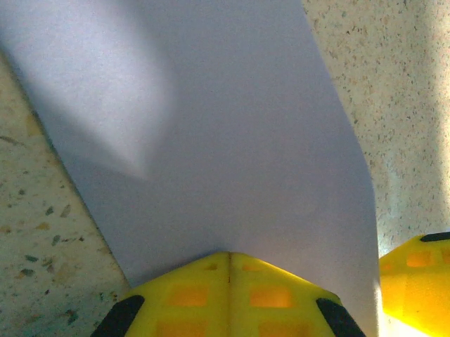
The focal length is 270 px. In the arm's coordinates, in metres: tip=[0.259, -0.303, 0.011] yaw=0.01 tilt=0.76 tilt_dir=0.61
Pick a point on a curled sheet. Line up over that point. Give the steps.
Curled sheet: at (193, 116)
Where the gripper would land: (225, 266)
Gap right in the image ≈ -0.012 m
Gap up in the image ≈ 0.050 m
Image right, in the arm's axes = (cos(yaw), sin(yaw)) = (cos(0.01), sin(0.01)) = (1.000, 0.010)
Image up, in the arm's axes = (-sin(yaw), cos(yaw)) = (-0.010, 1.000)
Move = gap right × image right + gap up × image up = -0.012 × (1.000, 0.010) + 0.050 × (-0.010, 1.000) = (-0.013, 0.050) m
Goal = tip + move = (0.259, -0.303) + (-0.013, 0.050) = (0.246, -0.253) m
Distance to move = √((-0.013)² + 0.050²) = 0.052 m
Lined up before moving (within 0.02 m)? 0.052 ≥ 0.02, so no
